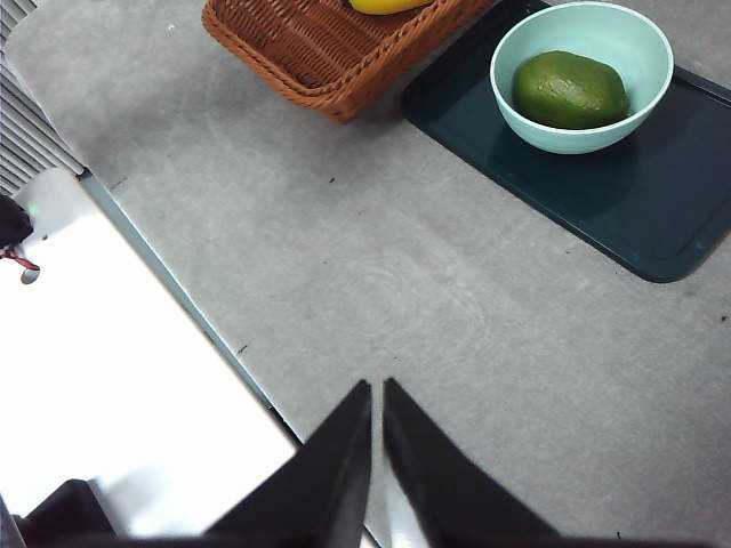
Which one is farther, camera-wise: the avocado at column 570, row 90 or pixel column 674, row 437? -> The avocado at column 570, row 90
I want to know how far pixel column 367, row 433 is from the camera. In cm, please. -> 10.1 centimetres
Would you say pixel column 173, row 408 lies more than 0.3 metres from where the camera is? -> Yep
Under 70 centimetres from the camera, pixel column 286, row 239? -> Yep
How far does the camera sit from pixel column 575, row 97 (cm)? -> 35.9 centimetres
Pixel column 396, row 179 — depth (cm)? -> 42.4 centimetres
